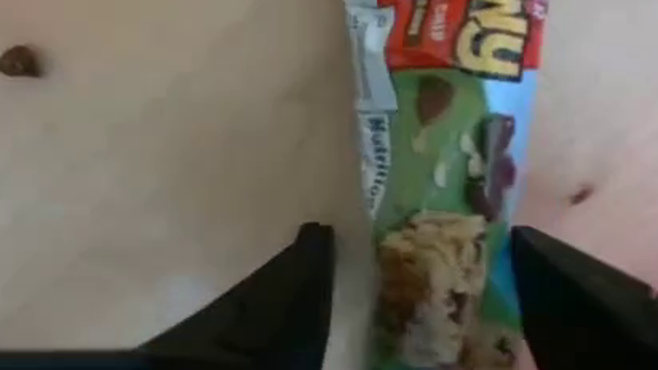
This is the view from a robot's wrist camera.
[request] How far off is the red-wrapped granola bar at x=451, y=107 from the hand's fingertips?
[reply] 1.4in
